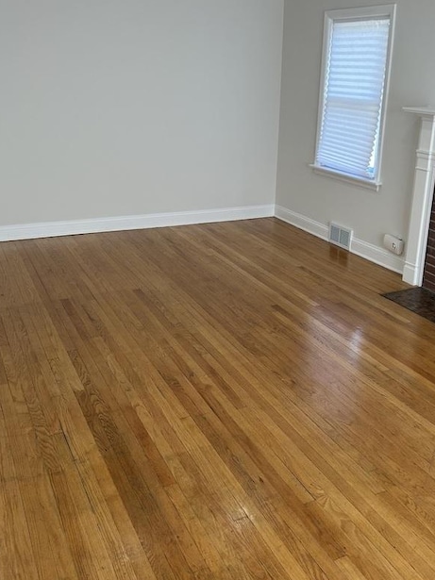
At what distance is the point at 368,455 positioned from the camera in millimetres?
2669

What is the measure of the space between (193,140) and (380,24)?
81.2 inches

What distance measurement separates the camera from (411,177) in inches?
184

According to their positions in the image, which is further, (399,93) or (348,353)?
(399,93)

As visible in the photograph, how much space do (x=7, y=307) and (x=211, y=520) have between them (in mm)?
2377

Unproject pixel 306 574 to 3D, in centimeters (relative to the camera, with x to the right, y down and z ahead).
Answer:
(29, 93, 207)

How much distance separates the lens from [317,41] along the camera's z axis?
5.56 m

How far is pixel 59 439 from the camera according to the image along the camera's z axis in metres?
2.76

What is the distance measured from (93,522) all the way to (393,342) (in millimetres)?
2134

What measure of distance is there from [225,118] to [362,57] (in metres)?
1.58

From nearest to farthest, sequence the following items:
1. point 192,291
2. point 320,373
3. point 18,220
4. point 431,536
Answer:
point 431,536 < point 320,373 < point 192,291 < point 18,220

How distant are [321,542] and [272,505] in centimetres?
25

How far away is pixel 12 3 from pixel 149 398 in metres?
3.67

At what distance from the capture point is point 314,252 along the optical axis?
17.9 feet

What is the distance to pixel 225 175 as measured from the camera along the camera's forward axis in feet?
20.6

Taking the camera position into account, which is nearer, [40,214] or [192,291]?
[192,291]

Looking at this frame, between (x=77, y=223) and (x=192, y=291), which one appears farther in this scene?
(x=77, y=223)

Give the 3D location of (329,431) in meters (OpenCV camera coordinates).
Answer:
(0.51, 0.64, 2.84)

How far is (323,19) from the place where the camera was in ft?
17.8

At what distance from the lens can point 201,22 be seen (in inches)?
225

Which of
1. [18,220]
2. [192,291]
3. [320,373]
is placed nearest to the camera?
[320,373]

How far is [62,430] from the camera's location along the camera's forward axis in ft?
9.27

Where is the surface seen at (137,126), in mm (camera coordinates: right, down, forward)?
(-737, -1504, 5771)
